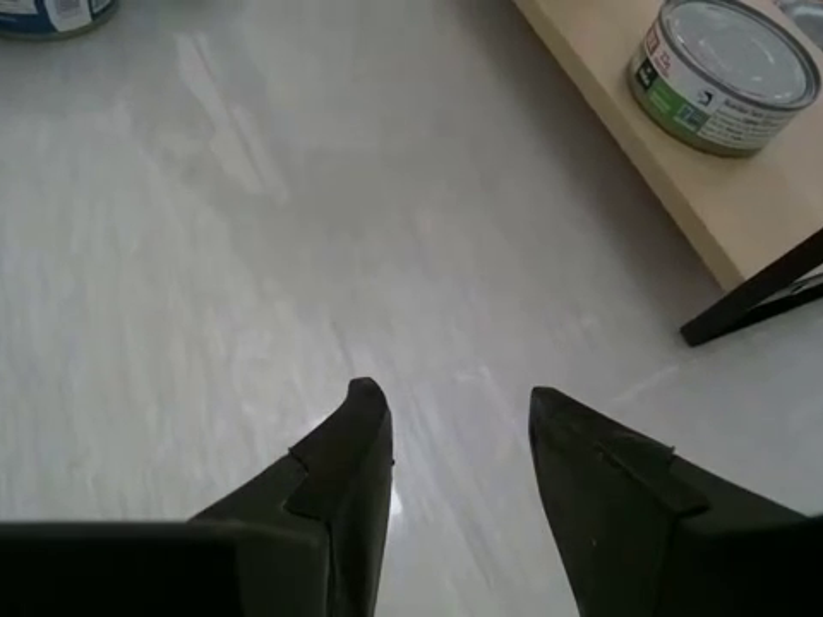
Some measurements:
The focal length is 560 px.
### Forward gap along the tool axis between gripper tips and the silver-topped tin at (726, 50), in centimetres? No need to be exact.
20

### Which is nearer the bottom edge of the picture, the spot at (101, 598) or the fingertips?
the spot at (101, 598)

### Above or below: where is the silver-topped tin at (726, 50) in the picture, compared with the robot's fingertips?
above

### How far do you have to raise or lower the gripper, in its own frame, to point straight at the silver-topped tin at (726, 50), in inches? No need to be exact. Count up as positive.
+3

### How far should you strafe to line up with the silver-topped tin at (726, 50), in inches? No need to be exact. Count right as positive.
+5

